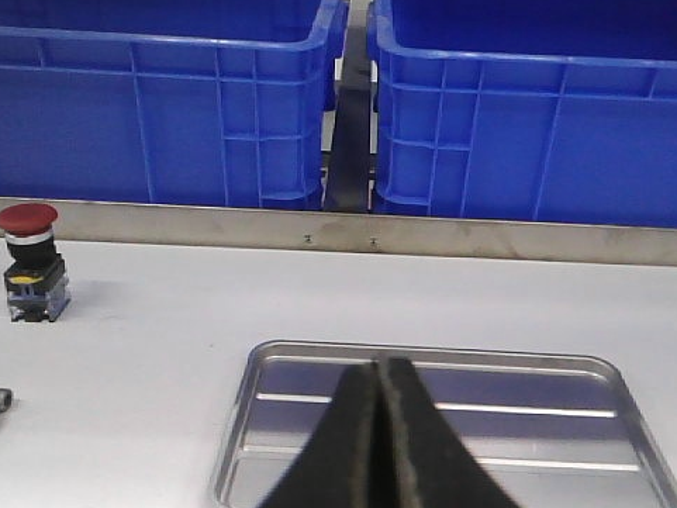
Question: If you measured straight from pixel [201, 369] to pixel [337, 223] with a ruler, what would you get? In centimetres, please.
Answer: roughly 19.6cm

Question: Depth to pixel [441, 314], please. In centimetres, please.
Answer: 51.9cm, roughly.

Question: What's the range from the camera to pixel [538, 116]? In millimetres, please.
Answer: It's about 540mm away.

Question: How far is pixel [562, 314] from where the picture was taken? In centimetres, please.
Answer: 52.2cm.

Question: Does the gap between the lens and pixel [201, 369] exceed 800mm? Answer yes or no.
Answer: No.

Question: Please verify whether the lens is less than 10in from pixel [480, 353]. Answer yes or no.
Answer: No.

